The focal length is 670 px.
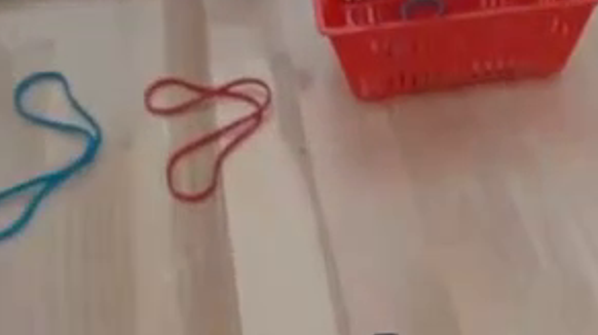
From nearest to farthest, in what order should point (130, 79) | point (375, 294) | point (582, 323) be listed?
point (582, 323)
point (375, 294)
point (130, 79)

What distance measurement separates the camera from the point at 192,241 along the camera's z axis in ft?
1.121

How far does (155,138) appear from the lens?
0.396 meters

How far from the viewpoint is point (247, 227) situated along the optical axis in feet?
1.122

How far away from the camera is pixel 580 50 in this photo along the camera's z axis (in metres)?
0.392

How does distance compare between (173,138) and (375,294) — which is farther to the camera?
(173,138)

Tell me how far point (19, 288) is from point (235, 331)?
0.108 m

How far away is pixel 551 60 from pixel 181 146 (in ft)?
0.694

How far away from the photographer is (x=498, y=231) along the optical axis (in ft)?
1.030

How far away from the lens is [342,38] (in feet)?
1.135

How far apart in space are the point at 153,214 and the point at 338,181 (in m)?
0.094

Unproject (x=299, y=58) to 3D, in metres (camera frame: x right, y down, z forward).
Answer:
(0.002, -0.065, 0.423)

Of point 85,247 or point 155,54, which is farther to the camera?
point 155,54

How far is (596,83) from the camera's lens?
1.217ft

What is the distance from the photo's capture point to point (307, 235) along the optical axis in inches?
13.09

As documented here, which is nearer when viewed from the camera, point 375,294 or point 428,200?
point 375,294

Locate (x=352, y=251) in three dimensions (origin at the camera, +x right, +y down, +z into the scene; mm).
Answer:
(26, 41, 321)

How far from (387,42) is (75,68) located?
0.665ft

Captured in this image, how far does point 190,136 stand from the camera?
1.289 feet

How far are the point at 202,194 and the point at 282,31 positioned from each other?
0.135 meters

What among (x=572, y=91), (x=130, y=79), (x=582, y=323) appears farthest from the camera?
(x=130, y=79)

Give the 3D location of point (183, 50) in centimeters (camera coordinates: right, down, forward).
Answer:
(-6.7, -7.0, 44.5)

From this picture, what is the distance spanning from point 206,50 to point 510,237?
22.9 cm
